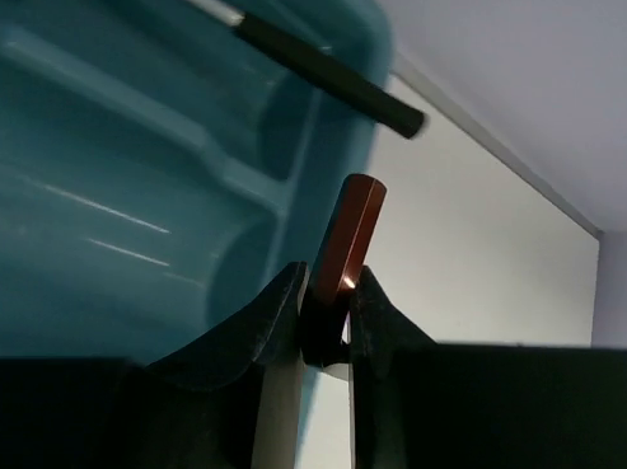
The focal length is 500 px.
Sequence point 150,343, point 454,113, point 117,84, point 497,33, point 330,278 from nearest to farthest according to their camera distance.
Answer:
point 330,278 → point 117,84 → point 150,343 → point 497,33 → point 454,113

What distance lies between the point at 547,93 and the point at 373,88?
11.98 inches

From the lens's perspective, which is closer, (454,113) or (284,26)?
(284,26)

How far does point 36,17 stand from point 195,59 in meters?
0.091

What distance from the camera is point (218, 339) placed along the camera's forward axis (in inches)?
3.52

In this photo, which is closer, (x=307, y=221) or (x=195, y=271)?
(x=307, y=221)

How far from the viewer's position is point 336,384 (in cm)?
42.8

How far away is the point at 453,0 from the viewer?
1.298ft

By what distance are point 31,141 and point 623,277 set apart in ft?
3.268

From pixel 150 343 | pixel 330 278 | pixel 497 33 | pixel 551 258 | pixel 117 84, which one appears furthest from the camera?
pixel 551 258

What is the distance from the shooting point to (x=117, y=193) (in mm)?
277

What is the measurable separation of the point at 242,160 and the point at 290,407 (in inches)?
9.82

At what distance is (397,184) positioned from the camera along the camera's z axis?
19.08 inches

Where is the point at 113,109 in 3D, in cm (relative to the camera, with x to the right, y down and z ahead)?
(-8.8, -5.5, 22.3)

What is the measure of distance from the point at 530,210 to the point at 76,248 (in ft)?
2.030

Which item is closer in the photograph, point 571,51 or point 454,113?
point 571,51

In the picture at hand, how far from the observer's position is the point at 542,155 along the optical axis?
656mm

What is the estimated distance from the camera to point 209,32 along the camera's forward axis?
1.053 ft

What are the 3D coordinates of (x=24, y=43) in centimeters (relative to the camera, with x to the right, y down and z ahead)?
(-11.1, -7.4, 19.4)

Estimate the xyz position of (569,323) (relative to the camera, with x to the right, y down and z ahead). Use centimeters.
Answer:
(42.9, 15.0, 81.1)

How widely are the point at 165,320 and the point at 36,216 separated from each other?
0.096m

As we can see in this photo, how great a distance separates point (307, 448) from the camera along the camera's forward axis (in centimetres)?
40.6

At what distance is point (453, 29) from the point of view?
0.433 m
